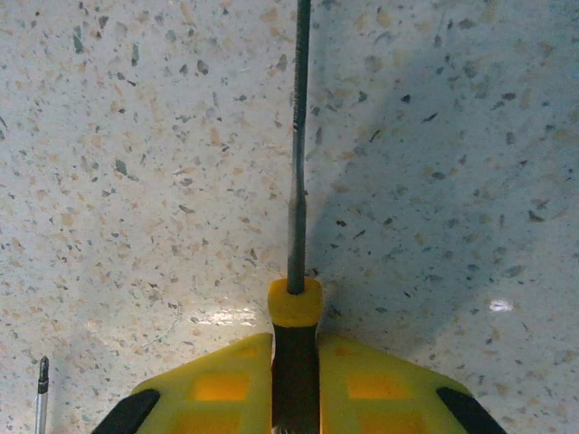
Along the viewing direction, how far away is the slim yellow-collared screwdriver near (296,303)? 0.078 m
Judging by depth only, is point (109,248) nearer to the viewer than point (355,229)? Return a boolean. False
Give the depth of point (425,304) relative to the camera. 0.084 m
